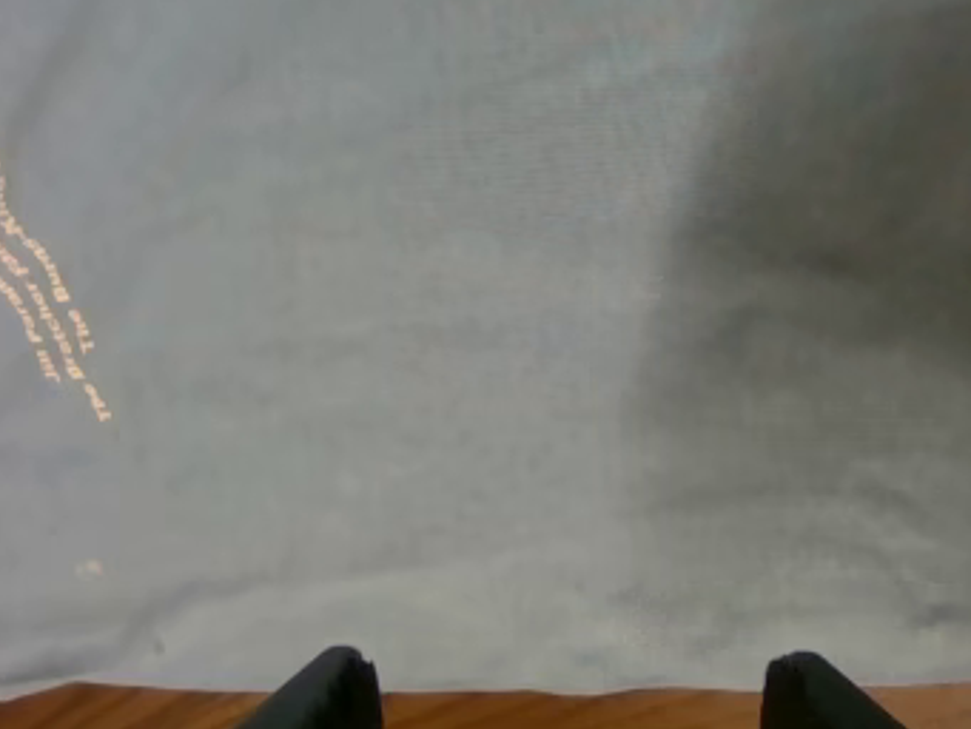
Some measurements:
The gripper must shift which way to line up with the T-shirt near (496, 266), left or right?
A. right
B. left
B
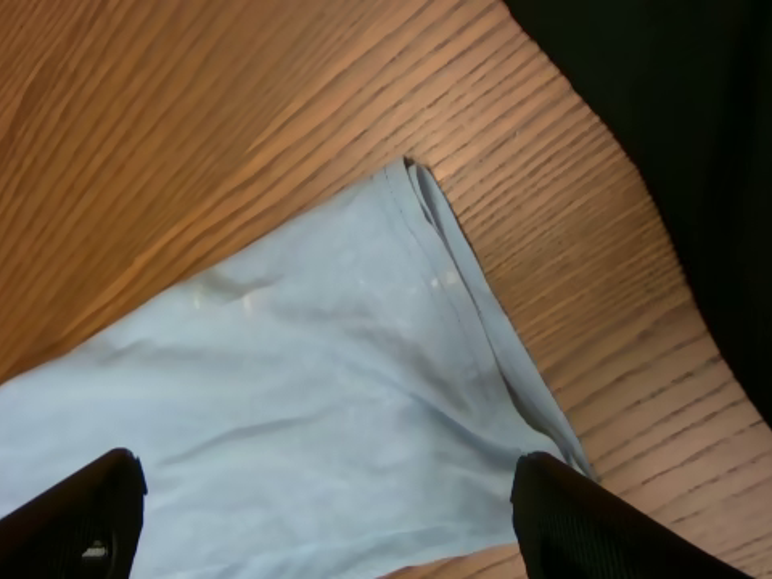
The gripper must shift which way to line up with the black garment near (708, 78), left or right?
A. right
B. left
A
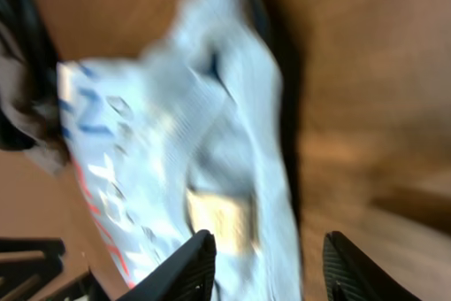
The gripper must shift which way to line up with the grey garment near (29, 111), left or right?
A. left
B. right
A
